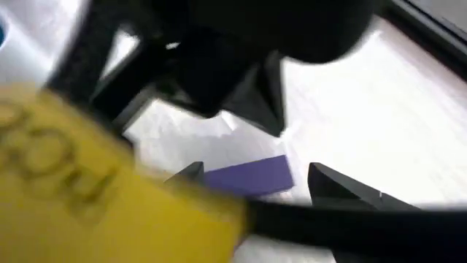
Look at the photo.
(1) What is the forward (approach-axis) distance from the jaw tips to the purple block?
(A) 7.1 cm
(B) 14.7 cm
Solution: (A) 7.1 cm
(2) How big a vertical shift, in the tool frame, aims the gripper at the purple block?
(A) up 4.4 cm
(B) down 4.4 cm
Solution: (B) down 4.4 cm
